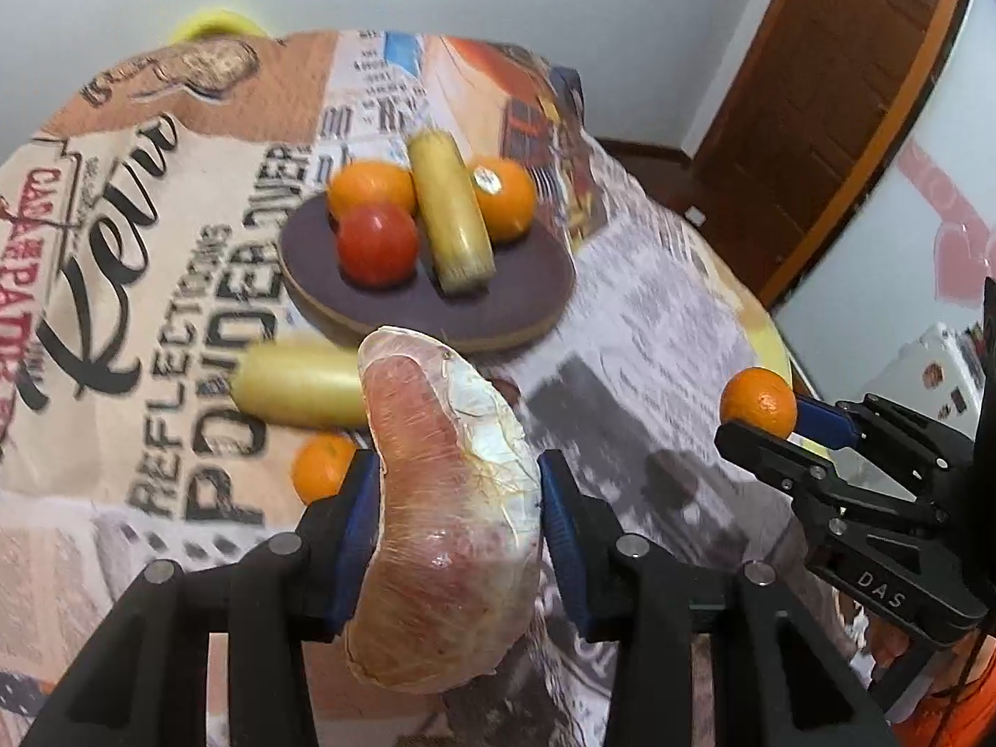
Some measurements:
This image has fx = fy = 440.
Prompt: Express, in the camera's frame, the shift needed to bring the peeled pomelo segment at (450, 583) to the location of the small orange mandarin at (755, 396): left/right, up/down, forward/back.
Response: 12.2 cm right / 3.5 cm up / 5.7 cm forward.

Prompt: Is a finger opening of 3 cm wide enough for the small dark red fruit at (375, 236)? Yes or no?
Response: No.

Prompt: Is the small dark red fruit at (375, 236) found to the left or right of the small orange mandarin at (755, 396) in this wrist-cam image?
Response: Left.

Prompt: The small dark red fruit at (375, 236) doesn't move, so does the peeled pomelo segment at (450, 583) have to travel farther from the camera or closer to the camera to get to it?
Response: Farther.

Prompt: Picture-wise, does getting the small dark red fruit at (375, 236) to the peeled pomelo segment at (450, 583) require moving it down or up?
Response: Down.

